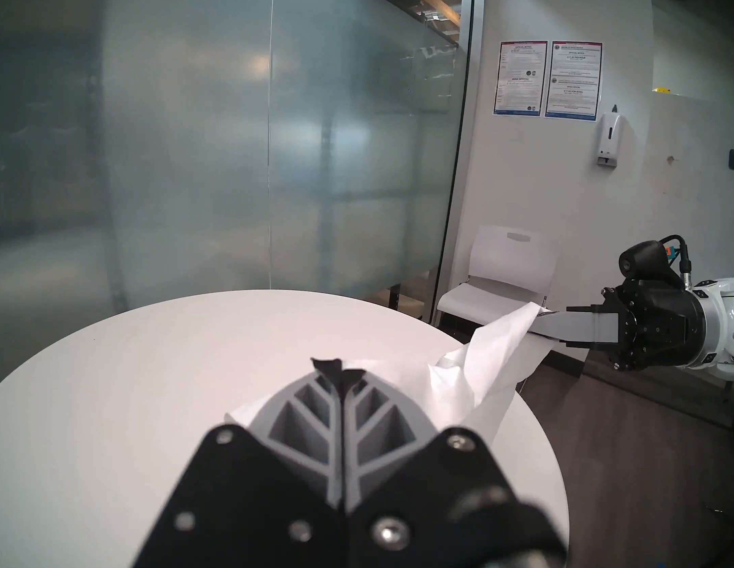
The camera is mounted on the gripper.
Estimate depth: the napkin at x=493, y=359. -> 259 mm
Does the gap between the lens and the spot at pixel x=669, y=311 exceed 150 mm? -> yes
Compare the spot at pixel x=602, y=330 with the spot at pixel x=354, y=177: which one is closer to the camera? -> the spot at pixel x=602, y=330
Does the spot at pixel x=101, y=40 appear deeper in the image than the spot at pixel x=514, y=248? -> no
In terms of depth, which comes first from the camera: the spot at pixel x=327, y=145 or the spot at pixel x=638, y=346? -> the spot at pixel x=638, y=346
what is distance between the napkin at x=493, y=359 and the spot at pixel x=638, y=346 -> 131 mm
